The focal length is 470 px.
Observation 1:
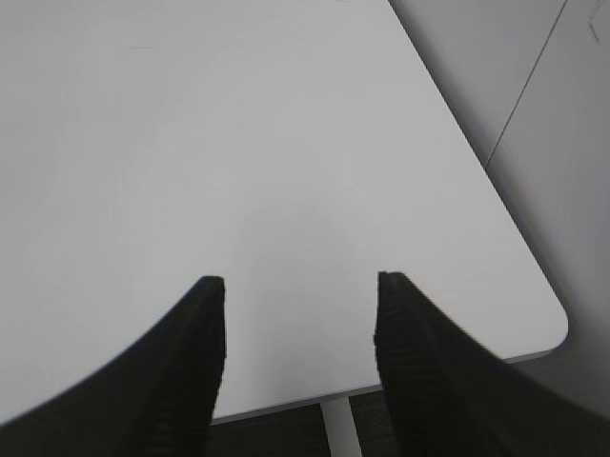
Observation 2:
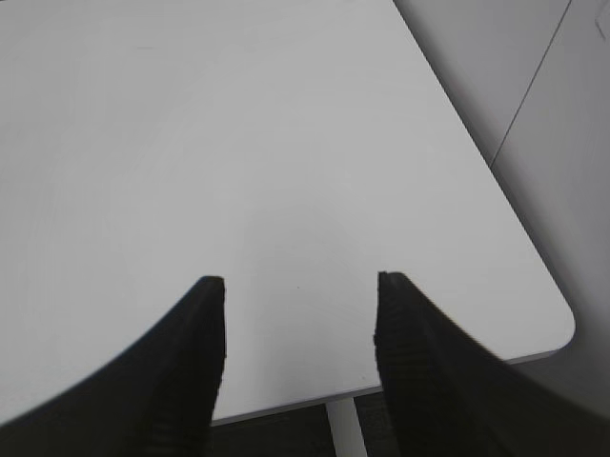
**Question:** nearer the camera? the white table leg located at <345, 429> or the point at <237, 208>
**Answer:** The point at <237, 208>.

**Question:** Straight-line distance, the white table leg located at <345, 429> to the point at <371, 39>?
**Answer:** 32.3 inches.

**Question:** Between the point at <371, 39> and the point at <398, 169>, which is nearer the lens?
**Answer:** The point at <398, 169>.

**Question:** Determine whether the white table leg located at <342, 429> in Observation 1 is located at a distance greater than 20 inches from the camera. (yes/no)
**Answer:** Yes.

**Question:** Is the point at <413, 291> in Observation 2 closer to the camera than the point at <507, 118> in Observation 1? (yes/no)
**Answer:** Yes.

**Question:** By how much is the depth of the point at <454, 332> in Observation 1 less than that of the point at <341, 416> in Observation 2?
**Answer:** 37.2 inches.

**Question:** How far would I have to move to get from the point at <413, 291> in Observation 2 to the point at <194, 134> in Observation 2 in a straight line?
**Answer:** 15.5 inches.

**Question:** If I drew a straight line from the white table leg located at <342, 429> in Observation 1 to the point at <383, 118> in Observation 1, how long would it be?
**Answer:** 31.0 inches.

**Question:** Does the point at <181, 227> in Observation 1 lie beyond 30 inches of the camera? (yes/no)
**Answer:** No.

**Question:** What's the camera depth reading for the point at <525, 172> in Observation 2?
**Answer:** 17.1 inches.

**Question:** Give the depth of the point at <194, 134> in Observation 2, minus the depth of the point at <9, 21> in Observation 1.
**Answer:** -3.1 inches.

